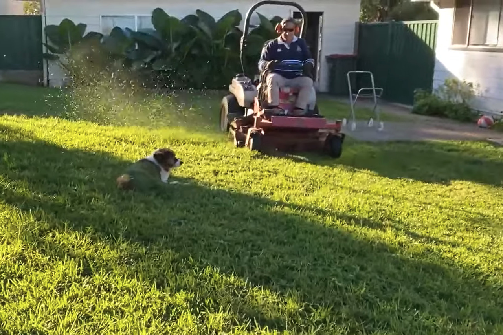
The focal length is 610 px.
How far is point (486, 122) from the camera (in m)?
10.305
